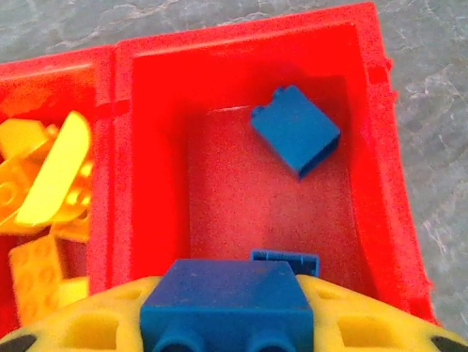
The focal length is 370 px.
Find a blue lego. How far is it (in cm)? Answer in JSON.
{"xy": [224, 323], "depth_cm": 6.5}
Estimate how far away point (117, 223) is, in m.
0.154
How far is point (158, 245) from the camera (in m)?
0.179
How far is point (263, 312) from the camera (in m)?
0.065
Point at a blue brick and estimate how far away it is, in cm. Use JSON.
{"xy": [304, 264], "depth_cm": 17.0}
